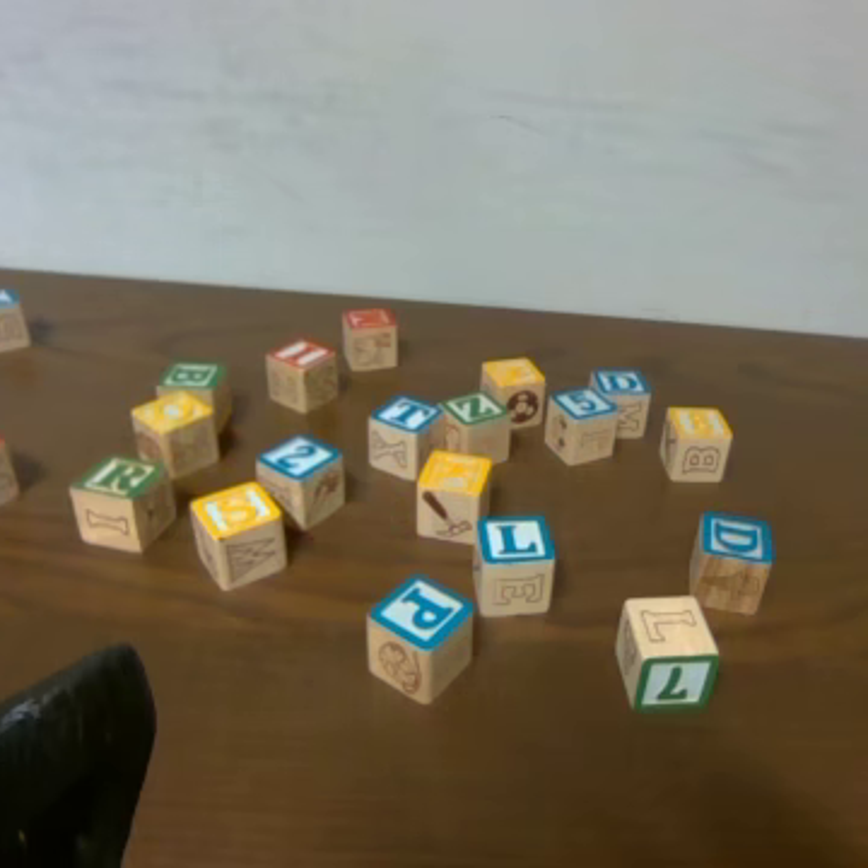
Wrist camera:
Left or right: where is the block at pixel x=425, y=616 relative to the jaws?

left

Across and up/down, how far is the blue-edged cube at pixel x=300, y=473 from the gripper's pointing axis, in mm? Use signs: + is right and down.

(-110, 95)

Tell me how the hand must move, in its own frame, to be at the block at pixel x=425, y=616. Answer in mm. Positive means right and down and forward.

(-42, 109, 160)

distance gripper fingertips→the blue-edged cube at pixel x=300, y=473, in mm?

285

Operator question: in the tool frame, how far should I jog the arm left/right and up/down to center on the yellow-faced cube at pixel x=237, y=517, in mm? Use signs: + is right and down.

(-128, 99)

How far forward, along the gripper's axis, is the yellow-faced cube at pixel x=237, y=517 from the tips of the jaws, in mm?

212

